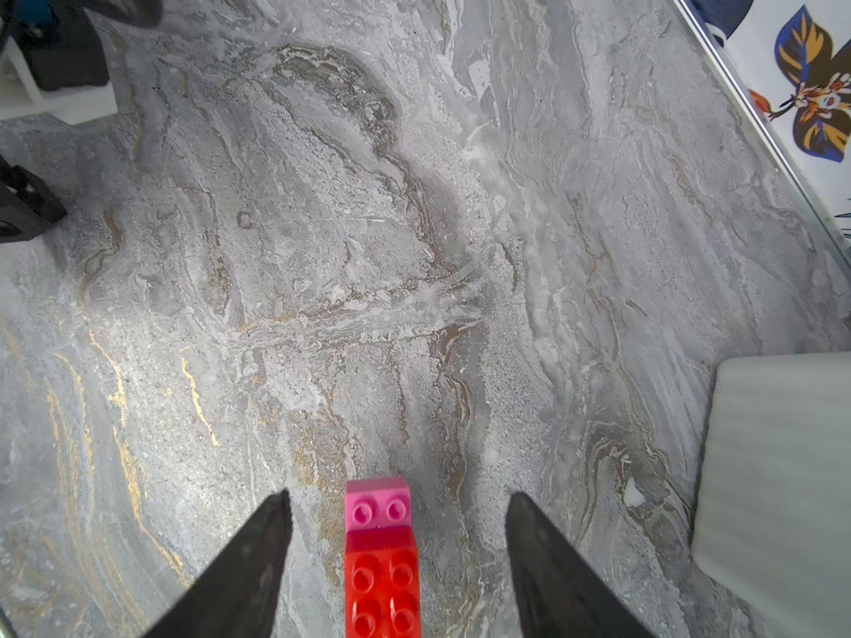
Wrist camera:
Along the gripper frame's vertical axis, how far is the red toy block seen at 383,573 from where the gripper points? Down 3.1 in.
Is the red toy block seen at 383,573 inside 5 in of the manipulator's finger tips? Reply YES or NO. YES.
